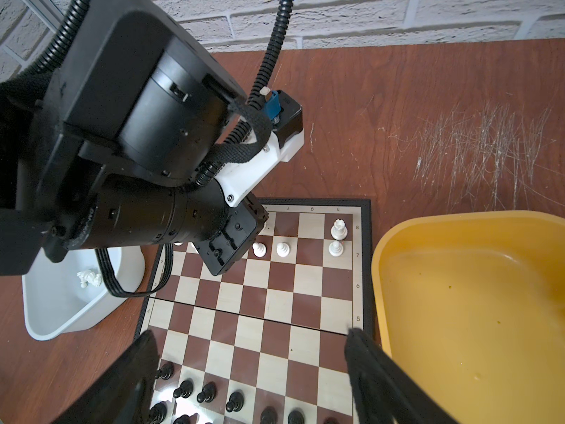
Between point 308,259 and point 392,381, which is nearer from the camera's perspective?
point 392,381

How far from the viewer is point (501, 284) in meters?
0.265

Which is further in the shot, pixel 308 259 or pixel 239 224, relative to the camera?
pixel 308 259

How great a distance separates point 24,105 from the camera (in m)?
0.102

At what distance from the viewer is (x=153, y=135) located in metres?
0.099

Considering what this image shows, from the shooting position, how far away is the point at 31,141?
0.096m

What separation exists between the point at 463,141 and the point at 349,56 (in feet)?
0.722

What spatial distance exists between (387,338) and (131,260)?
317 mm

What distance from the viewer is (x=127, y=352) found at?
0.072m

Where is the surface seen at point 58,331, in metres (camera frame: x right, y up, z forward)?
(-0.288, -0.145, 0.271)

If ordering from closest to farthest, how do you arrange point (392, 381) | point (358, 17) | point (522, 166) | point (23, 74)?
point (392, 381) < point (23, 74) < point (522, 166) < point (358, 17)

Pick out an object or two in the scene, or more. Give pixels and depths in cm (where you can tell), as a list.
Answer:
- white tub [72,312]
- yellow tub [475,312]: 26.1 cm
- white knight [89,279]: 35.5 cm

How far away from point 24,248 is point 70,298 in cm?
37.7

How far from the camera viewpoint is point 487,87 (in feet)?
1.157

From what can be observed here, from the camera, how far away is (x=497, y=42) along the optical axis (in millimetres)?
377

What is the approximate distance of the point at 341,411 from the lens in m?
0.238

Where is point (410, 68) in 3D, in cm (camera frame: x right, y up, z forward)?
(19.1, 20.5, 38.9)

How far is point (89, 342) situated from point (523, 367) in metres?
0.505
